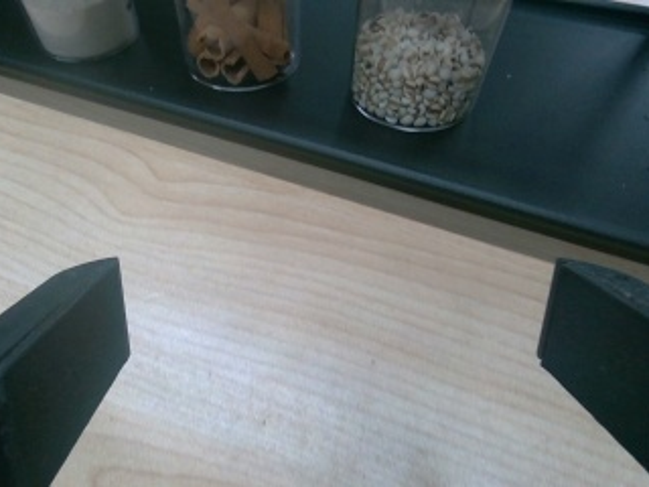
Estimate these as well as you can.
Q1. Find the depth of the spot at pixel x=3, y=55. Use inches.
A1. 9.3 inches

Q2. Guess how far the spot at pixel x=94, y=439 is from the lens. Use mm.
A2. 133 millimetres

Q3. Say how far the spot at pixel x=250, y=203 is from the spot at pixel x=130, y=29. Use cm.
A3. 14.0 centimetres

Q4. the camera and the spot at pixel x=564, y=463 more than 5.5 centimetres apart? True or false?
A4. true

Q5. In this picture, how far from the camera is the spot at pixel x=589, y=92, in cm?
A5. 23.6 centimetres

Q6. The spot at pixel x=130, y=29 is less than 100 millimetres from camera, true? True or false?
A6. false

